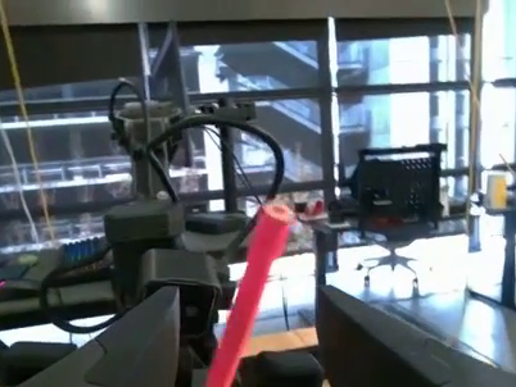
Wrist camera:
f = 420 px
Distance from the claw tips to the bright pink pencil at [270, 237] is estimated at 1.8 centimeters.
